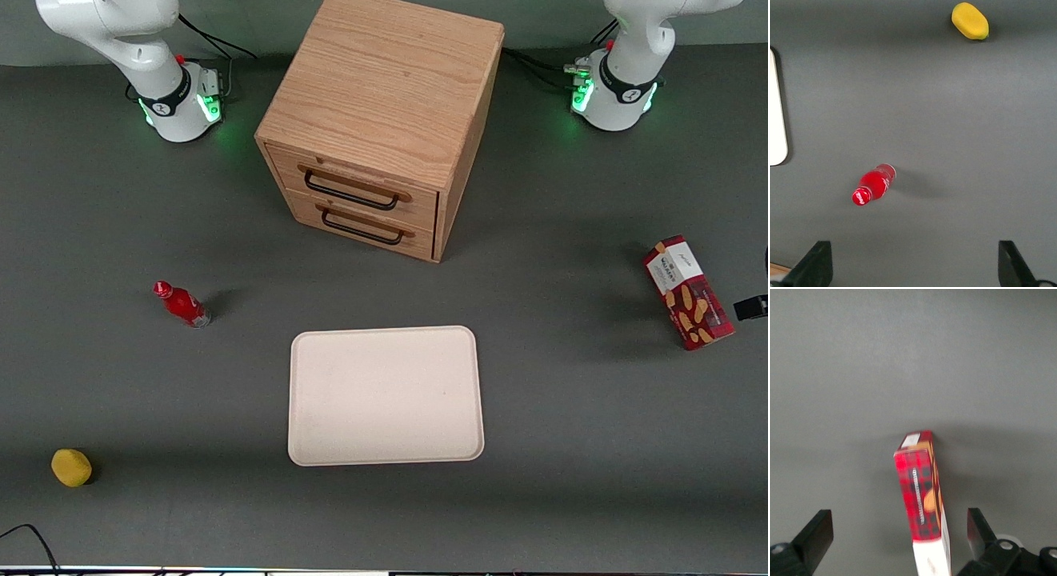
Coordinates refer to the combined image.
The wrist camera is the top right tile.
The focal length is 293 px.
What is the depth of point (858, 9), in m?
0.591
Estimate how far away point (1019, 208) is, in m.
0.628
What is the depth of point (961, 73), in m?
0.597
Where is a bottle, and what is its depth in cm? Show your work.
Position in the image: (874, 185)
Endpoints: (862, 177), (884, 192)
Span in pixels = sqrt((884 - 862)^2 + (192 - 177)^2) = 27 px
True span ≈ 4.8 cm
Depth = focal length * true span / span in pixels = 293 * 4.8 / 27 = 52.1 cm
